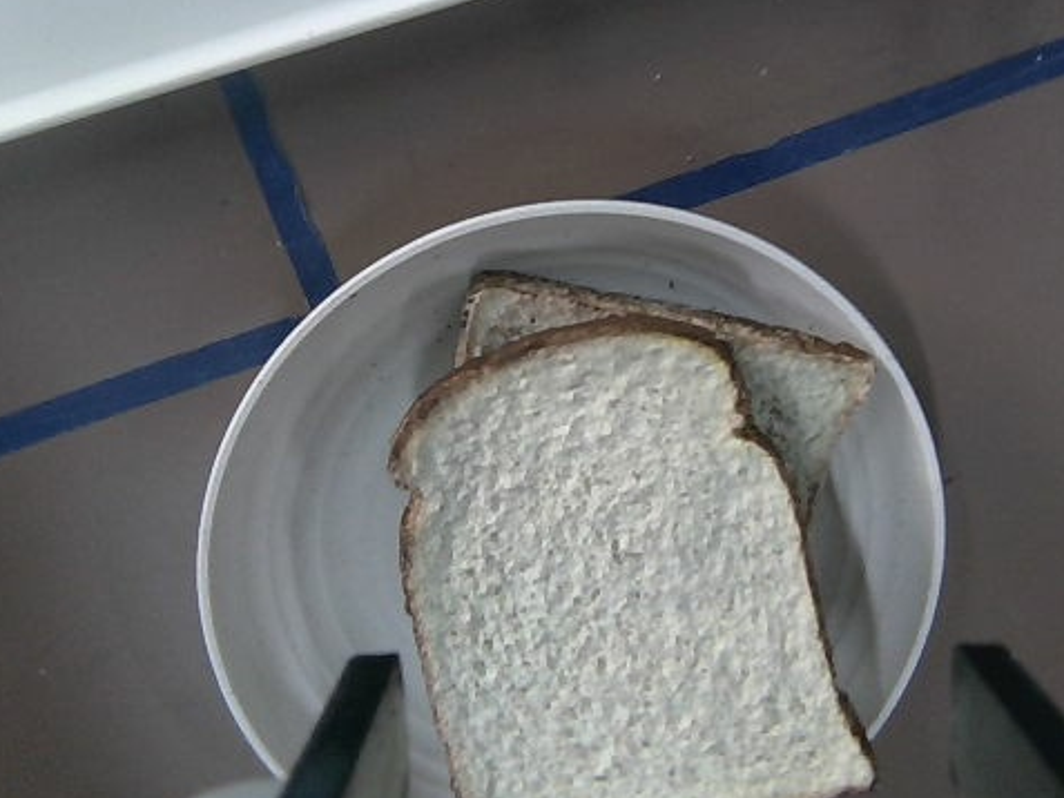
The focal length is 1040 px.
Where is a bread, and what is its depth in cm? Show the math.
Location: (618, 627)
Edges: (419, 645), (802, 532)
Apparent size = √((802 - 419)² + (645 - 532)²) = 399 px
Real size ≈ 9.9 cm
Depth = focal length × real size / apparent size = 1040 × 9.9 / 399 = 25.8 cm
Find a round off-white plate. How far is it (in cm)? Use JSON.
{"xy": [302, 589], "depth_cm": 28.7}
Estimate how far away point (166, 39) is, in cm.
25.9
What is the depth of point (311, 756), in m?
0.12
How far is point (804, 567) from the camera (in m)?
0.26
